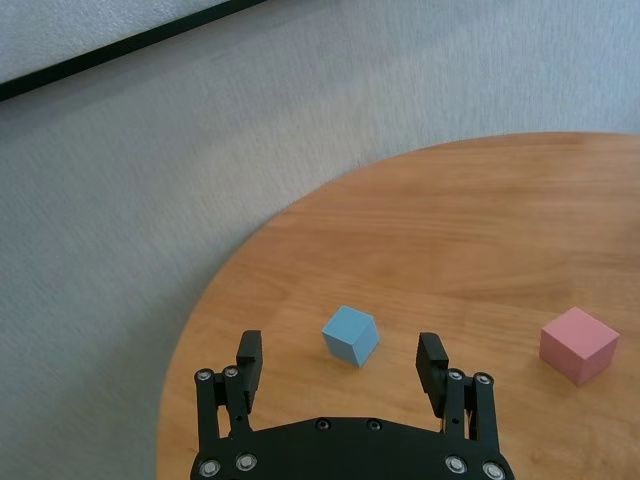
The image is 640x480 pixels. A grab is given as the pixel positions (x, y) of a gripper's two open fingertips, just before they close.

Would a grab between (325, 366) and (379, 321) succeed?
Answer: Yes

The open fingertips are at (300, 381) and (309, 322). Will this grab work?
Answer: No

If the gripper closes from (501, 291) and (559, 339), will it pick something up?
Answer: No

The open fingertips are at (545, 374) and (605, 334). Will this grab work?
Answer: Yes

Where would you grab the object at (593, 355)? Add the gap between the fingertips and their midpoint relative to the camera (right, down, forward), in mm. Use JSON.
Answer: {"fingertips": [[541, 386], [608, 324]], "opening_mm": 71, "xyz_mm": [173, 73, 258]}

